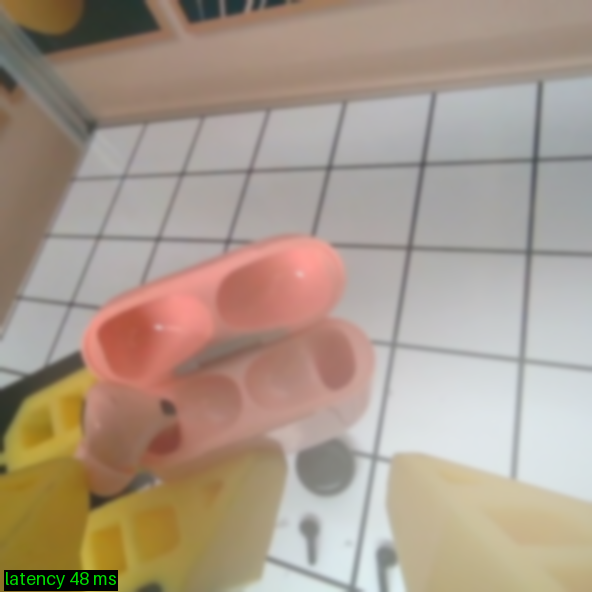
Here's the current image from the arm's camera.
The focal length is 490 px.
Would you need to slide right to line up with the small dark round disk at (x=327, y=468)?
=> yes
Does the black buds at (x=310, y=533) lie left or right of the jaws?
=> right
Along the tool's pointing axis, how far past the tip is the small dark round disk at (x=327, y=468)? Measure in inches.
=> 8.9
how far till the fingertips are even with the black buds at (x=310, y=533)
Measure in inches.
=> 7.9
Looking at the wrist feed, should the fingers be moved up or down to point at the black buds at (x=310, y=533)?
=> down
